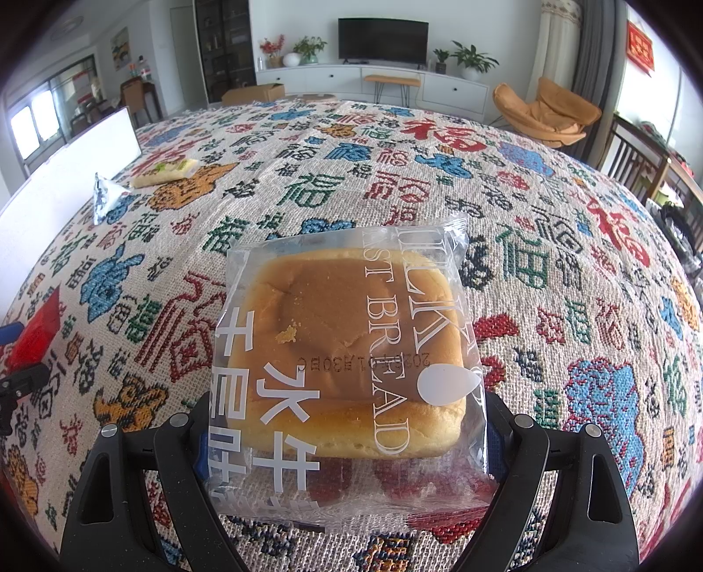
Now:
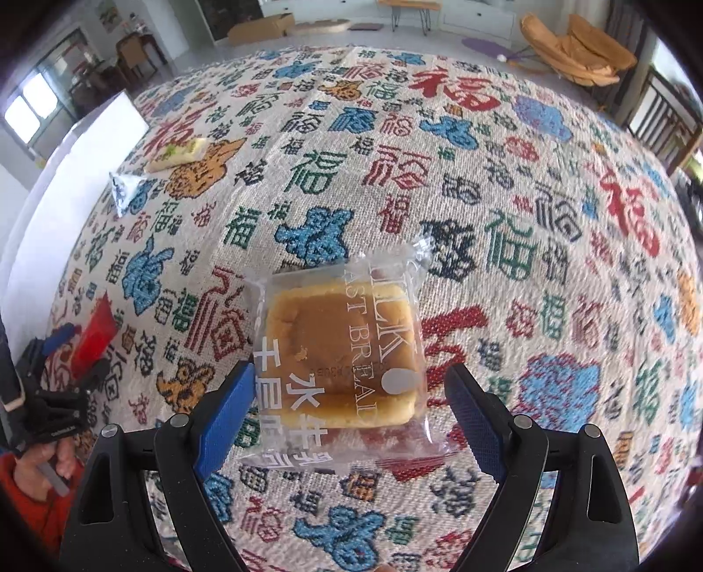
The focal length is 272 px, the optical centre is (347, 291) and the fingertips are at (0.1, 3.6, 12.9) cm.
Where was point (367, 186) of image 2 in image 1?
[369, 200]
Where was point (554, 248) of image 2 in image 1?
[565, 256]
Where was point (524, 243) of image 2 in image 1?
[536, 252]
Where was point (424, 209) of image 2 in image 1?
[432, 219]
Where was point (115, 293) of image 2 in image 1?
[71, 298]
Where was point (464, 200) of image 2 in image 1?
[471, 214]
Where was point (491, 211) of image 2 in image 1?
[498, 224]
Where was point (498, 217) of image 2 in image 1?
[506, 229]
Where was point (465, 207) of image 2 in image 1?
[473, 220]
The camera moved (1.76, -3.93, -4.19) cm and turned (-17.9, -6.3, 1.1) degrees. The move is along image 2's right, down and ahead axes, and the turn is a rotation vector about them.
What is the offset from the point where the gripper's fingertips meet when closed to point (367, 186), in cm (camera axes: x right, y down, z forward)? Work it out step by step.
Match in image 1: (369, 200)
Lens distortion: small
Without the rotation = (369, 200) rotated by (17.9, 6.3, -1.1) degrees = (404, 87)
Parallax in y = 87 - 186 = -99 px
Pixels from centre = 87 - 291 = -204 px
Depth = (focal length × move down - pixels from centre × move ahead) / parallax = (272 × (-3.93) - (-204) × (-4.19)) / (-99) = (-1068.96 - 854.76) / (-99) = -1923.72 / (-99) = 19.4 cm
Right of the camera ≈ 1.4 cm
Down from the camera ≈ -7.9 cm
From the fingertips = (right, down, depth) - fingertips = (1.4, -7.9, 19.4) - (0.1, 3.6, 12.9) = (1.3, -11.5, 6.5) cm
Between the fingers? no
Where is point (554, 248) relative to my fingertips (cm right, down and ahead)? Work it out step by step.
Match in image 1: (565, 256)
Lens distortion: significant, but it mostly cancels in the depth
Without the rotation = (565, 256) rotated by (17.9, 6.3, -1.1) degrees = (645, 147)
Parallax in y = 147 - 248 = -101 px
Pixels from centre = 147 - 291 = -144 px
Depth = (focal length × move down - pixels from centre × move ahead) / parallax = (272 × (-3.93) - (-144) × (-4.19)) / (-101) = (-1068.96 - 603.36) / (-101) = -1672.32 / (-101) = 16.6 cm
Right of the camera ≈ 16.2 cm
Down from the camera ≈ -3.3 cm
From the fingertips = (right, down, depth) - fingertips = (16.2, -3.3, 16.6) - (0.1, 3.6, 12.9) = (16.1, -6.9, 3.7) cm
Between the fingers? no
